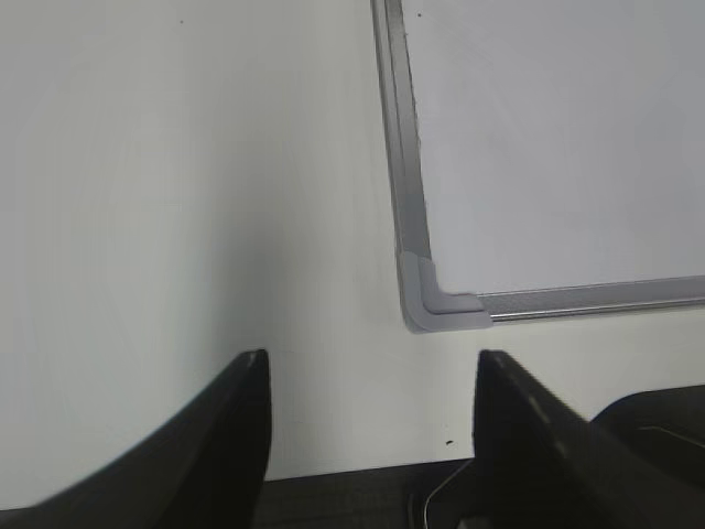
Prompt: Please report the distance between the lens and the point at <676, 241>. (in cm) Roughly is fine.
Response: 32

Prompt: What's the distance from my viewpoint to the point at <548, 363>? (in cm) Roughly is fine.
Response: 31

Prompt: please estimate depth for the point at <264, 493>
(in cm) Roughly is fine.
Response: 29

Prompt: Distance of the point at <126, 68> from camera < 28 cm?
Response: No.

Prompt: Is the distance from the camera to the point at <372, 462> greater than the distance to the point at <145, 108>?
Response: No.

